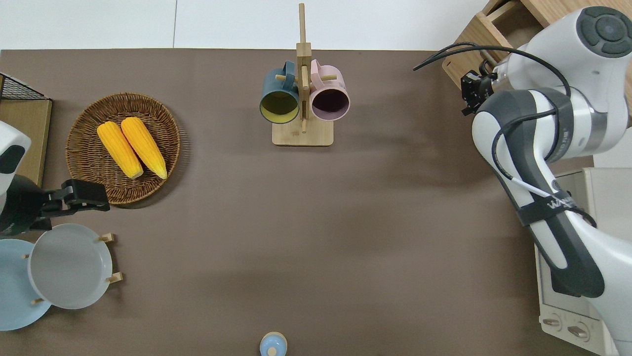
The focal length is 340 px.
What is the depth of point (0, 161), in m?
0.336
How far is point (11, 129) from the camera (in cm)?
34.9
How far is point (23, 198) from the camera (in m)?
0.383
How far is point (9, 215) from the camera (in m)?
0.367
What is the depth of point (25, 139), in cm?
35.2
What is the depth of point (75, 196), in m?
0.426
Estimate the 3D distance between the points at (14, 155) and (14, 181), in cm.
4.9
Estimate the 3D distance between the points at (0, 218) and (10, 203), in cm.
1.8
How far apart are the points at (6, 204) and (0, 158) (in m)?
0.059
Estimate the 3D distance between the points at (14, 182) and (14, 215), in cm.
3.6
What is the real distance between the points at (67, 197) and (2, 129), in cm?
11.4
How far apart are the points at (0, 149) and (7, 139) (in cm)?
1.2
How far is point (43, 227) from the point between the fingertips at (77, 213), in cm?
4.5
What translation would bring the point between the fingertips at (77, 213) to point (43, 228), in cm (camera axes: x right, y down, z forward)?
-3.7, 1.9, -1.8
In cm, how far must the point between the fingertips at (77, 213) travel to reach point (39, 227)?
4.8
